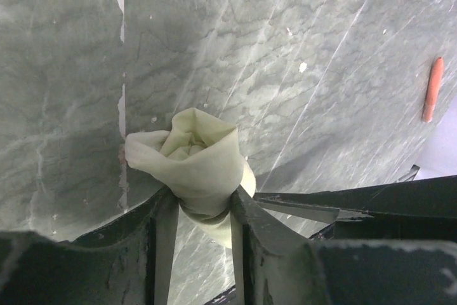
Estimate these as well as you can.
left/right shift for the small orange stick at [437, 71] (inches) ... right 10.6
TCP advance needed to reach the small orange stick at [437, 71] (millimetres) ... 204
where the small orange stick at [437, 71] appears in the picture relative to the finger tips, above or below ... above
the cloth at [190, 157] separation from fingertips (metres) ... 0.039
